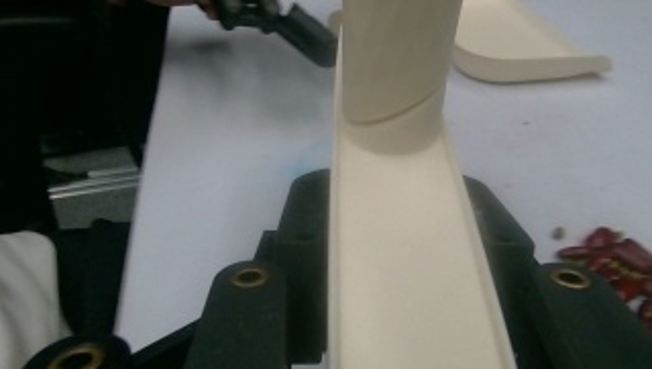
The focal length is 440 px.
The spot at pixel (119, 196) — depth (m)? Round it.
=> 1.29
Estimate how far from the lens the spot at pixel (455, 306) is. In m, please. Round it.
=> 0.07
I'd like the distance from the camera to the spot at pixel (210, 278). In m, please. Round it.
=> 0.19
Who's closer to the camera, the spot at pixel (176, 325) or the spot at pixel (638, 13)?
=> spot at pixel (176, 325)
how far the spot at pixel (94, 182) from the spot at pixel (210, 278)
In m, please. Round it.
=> 1.31
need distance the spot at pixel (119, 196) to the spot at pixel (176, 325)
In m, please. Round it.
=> 1.24
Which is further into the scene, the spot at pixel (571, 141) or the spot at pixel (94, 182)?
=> spot at pixel (94, 182)
